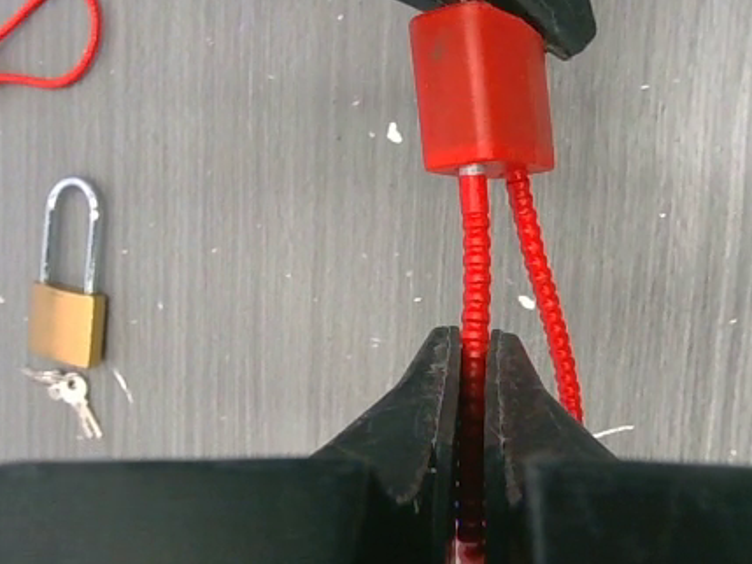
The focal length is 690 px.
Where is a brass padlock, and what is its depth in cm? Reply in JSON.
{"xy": [69, 316], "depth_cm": 41.7}
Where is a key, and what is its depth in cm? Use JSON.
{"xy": [74, 386], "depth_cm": 43.8}
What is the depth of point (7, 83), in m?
0.447
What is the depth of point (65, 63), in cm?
42.6
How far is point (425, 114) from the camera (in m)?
0.132
